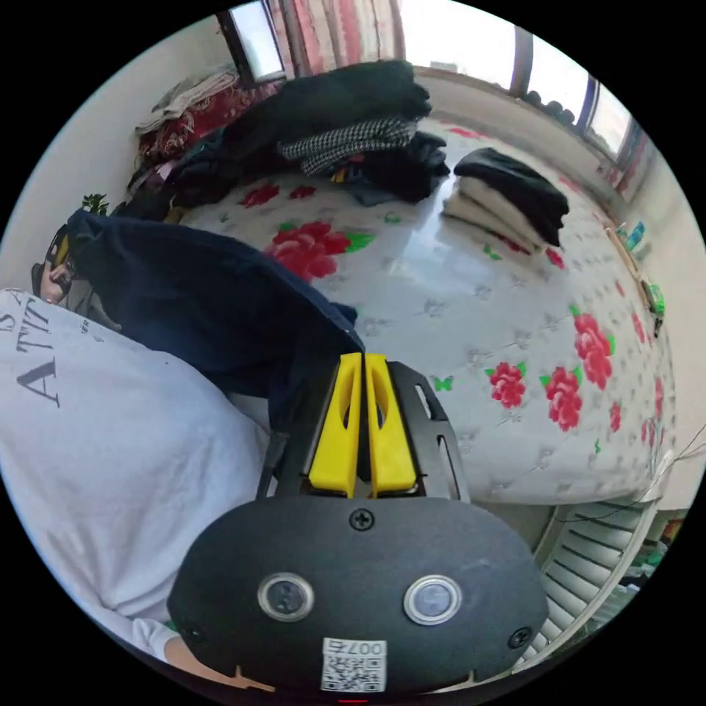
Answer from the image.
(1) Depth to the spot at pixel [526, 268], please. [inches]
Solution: 14.7 in
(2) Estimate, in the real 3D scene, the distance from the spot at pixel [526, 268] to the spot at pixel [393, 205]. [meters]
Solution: 0.368 m
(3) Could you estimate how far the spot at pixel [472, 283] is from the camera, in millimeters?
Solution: 366 mm
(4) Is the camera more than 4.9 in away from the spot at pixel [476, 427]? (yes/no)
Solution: yes
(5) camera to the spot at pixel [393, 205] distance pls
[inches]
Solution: 17.2 in
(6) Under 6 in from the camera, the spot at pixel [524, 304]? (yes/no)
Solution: no
